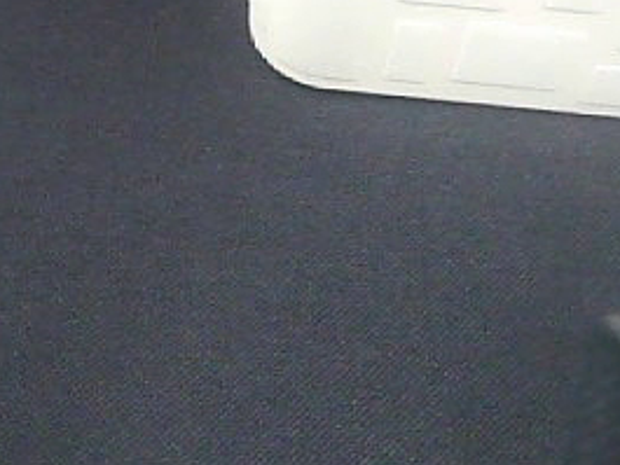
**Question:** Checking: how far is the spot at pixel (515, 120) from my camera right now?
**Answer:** About 45.2 cm.

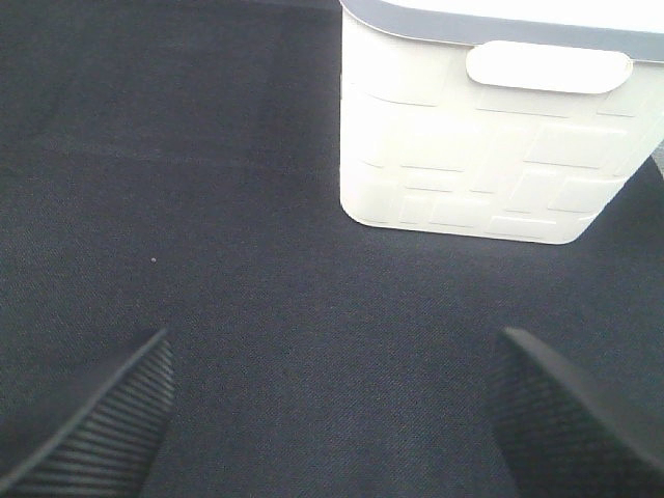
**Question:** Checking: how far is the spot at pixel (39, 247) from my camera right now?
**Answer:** About 41.9 cm.

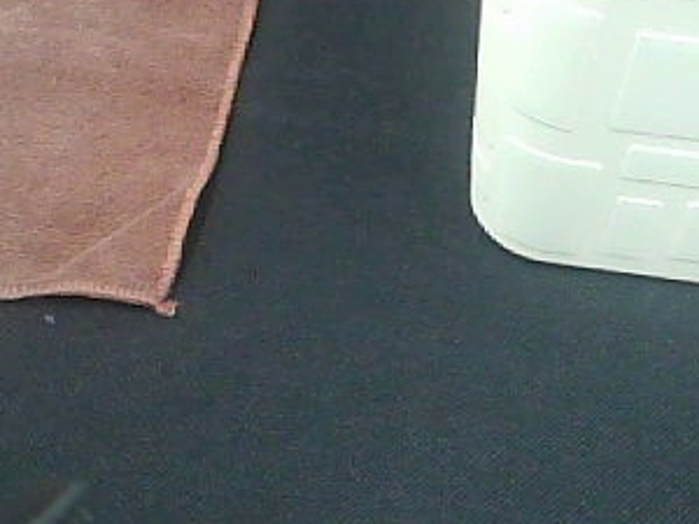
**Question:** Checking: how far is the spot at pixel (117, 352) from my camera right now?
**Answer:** About 41.9 cm.

